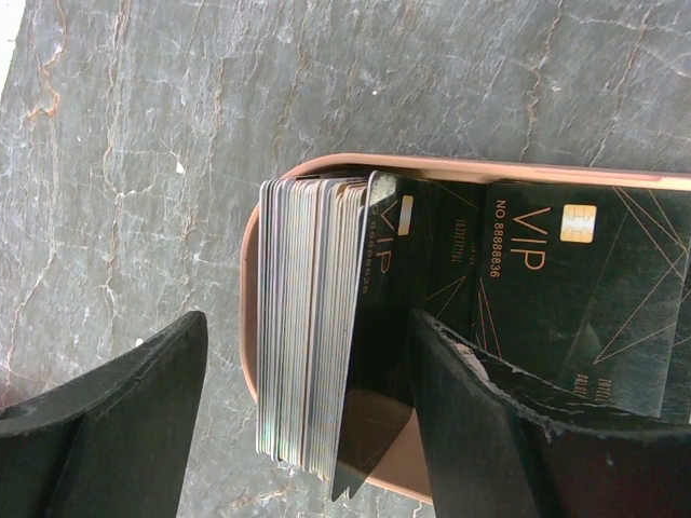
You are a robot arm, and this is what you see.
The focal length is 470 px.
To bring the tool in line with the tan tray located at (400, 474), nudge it right.
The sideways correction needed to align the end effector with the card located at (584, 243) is 83mm to the right.
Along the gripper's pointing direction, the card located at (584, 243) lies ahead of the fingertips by 10mm.
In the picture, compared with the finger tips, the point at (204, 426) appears lower.
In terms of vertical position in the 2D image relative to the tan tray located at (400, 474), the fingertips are further up.
